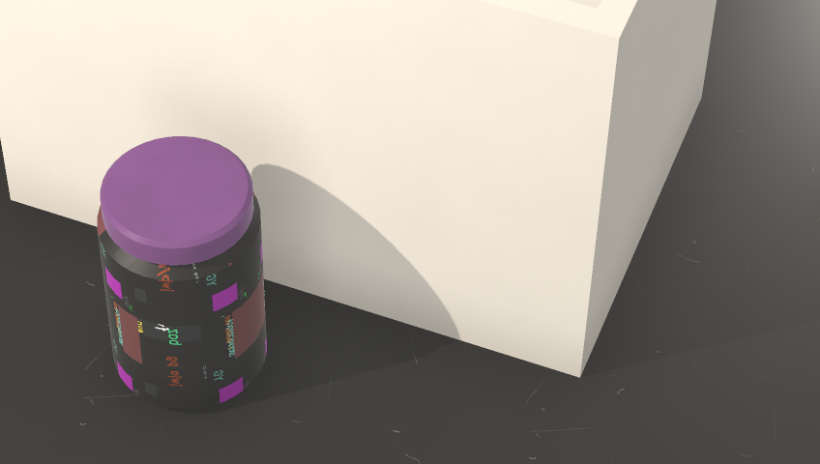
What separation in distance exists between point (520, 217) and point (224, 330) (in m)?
0.141

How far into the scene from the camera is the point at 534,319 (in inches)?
42.37

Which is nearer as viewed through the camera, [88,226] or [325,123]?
[325,123]

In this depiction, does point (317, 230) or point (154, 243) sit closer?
point (154, 243)

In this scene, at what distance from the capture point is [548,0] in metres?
0.944

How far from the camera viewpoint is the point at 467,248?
1058 mm

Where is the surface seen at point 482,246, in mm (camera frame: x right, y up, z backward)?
(33, -6, -1053)

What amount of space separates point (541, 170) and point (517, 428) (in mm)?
138

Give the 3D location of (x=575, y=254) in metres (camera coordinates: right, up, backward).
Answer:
(0.074, -0.010, -1.033)

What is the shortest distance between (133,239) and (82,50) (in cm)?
11.2

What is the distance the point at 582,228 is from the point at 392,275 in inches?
4.48

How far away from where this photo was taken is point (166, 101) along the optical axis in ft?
3.488

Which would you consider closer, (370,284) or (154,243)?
(154,243)

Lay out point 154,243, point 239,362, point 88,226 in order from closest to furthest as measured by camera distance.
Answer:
point 154,243 → point 239,362 → point 88,226

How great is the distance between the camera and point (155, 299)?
1014 millimetres

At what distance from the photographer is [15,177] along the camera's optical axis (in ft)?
3.767

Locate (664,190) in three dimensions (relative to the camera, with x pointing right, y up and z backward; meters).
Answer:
(0.129, 0.021, -1.174)

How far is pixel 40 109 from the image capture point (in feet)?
3.616

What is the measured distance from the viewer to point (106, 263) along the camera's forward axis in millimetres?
1021

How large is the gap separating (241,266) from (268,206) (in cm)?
7.9

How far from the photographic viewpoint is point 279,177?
1.072 meters

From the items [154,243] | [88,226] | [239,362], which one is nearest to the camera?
[154,243]

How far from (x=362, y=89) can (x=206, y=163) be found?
77mm
